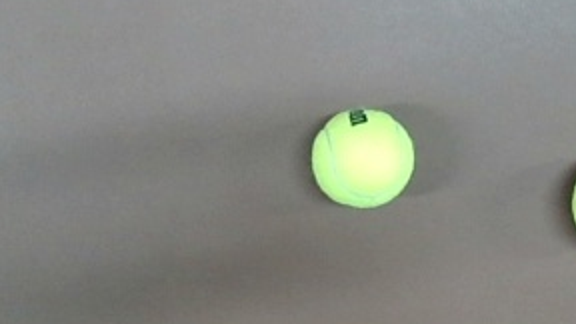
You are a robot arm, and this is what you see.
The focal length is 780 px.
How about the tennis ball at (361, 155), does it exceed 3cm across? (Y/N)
Y.

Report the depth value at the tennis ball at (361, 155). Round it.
It's roughly 49cm from the lens.

